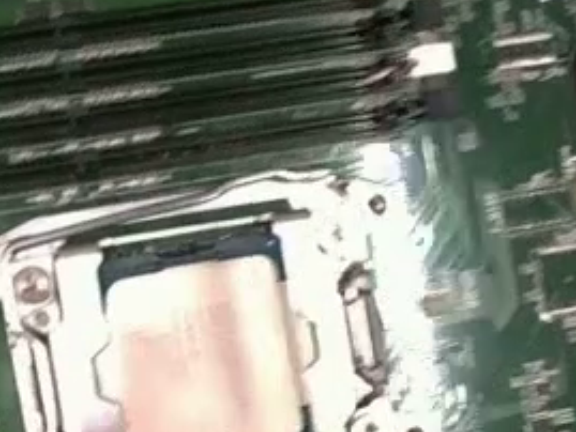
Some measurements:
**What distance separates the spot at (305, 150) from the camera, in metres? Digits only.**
0.201

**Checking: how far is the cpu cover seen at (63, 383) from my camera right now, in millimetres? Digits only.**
181

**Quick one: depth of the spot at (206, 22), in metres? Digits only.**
0.195

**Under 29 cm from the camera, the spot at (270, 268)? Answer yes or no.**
Yes

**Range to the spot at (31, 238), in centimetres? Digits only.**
18.2

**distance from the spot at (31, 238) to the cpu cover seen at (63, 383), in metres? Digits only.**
0.033

